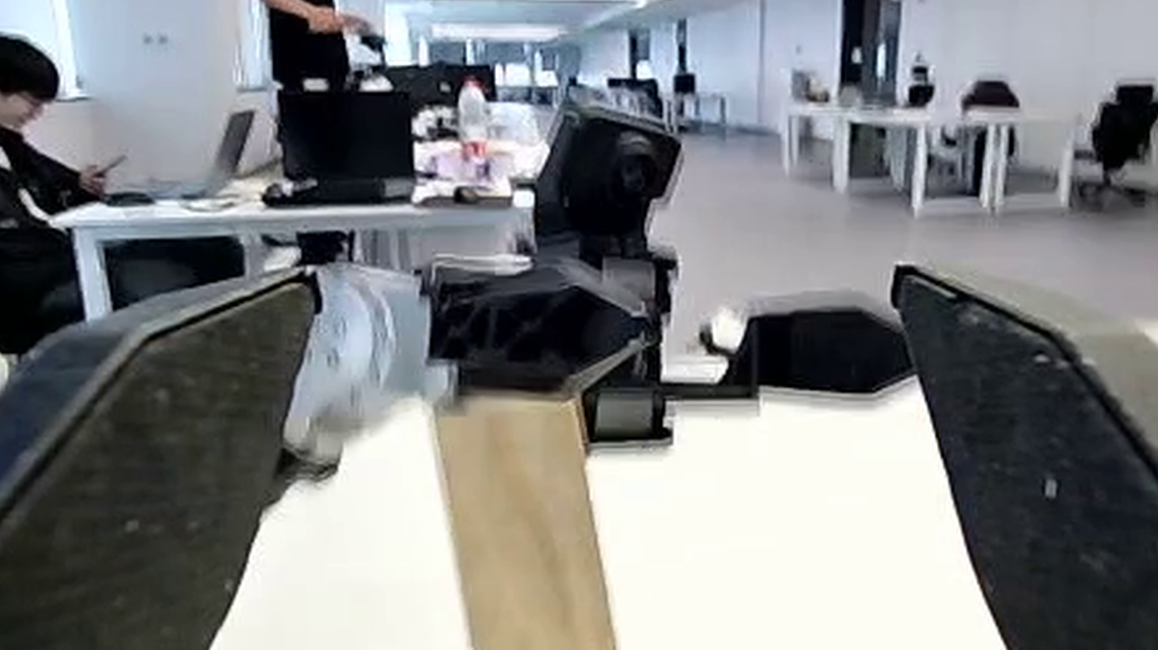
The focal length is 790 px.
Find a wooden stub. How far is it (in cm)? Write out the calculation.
Pixel: (514, 454)
Endpoints: (473, 629), (607, 608)
Apparent size = √((607 - 473)² + (629 - 608)²) = 136 px
Actual size ≈ 3.8 cm
Depth = focal length · actual size / apparent size = 790 · 3.8 / 136 = 22.1 cm
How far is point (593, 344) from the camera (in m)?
0.19
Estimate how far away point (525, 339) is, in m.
0.20
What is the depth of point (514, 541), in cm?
21.7
